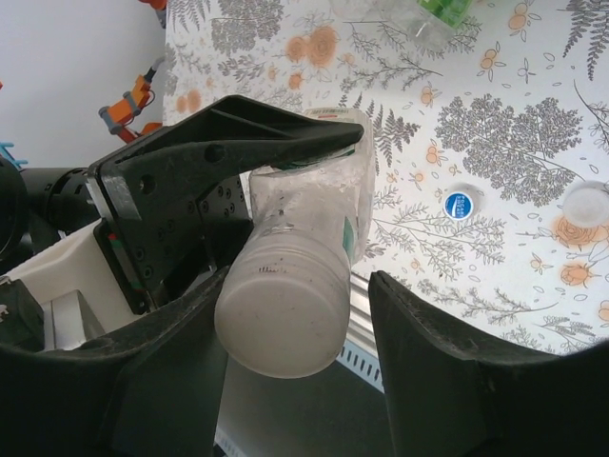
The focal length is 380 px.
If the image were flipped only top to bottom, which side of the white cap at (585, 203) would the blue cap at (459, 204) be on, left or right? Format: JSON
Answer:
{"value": "left"}
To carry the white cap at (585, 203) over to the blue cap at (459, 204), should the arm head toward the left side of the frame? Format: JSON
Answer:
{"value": "yes"}
